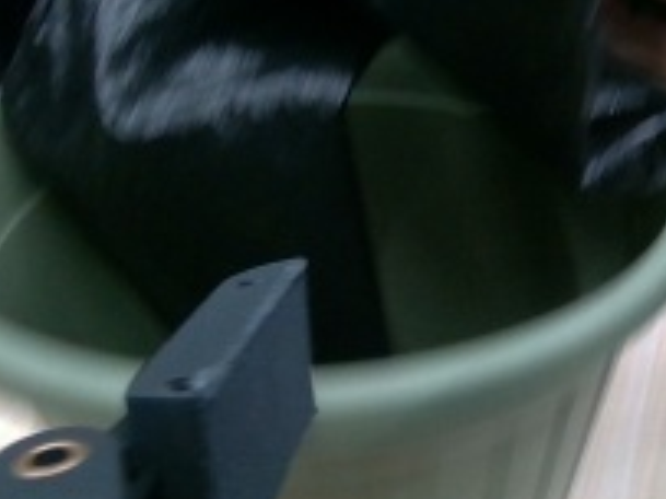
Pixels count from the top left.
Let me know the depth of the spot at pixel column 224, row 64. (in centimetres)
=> Around 19.1 centimetres
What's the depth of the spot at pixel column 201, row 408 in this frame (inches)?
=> Around 2.7 inches
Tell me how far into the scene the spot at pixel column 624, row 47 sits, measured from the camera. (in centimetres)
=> Around 23.4 centimetres
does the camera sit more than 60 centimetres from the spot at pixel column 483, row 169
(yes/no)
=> No
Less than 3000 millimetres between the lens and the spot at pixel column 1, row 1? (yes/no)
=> Yes
